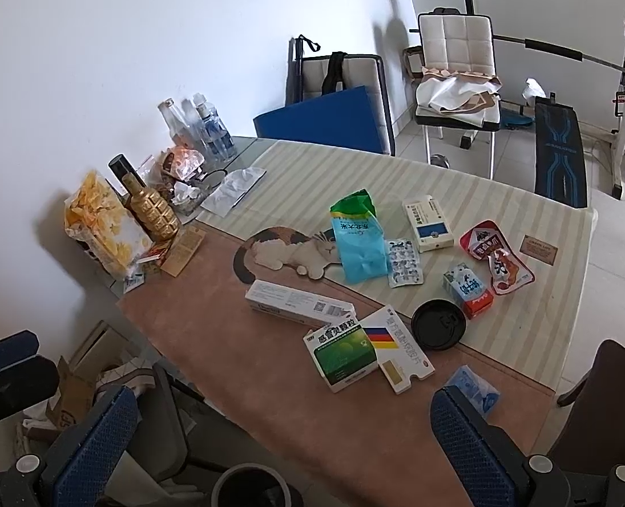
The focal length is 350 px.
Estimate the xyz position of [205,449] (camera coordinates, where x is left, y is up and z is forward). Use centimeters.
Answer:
(41.1, -76.1, 117.8)

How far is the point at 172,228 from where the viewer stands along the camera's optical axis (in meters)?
0.883

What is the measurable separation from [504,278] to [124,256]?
0.839 meters

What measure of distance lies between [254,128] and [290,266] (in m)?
0.781

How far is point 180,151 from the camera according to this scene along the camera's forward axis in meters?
0.985

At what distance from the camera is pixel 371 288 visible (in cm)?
62.3

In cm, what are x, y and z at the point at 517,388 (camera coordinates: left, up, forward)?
(-30.9, -18.9, 43.1)

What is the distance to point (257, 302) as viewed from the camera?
632 mm

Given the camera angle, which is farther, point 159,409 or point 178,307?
point 159,409

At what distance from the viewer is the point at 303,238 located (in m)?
0.754

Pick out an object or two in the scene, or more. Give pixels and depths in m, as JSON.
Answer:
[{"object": "round bin", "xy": [250, 502], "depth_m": 0.900}, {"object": "long white box", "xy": [298, 304], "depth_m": 0.604}, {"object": "green medicine box", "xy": [340, 356], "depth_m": 0.477}, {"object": "teal pouch", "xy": [357, 237], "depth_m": 0.660}, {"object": "black lid", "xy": [438, 324], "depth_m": 0.534}, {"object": "crumpled blue wrapper", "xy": [474, 389], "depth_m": 0.437}]

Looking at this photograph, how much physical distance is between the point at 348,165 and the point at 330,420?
61.8 centimetres

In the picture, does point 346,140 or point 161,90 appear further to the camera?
point 346,140

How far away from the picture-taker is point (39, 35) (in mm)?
564

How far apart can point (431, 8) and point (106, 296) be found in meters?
2.415

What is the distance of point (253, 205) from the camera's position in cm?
88.3

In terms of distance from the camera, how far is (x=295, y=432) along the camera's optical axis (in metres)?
0.486

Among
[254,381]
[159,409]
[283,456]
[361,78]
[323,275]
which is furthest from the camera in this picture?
[361,78]
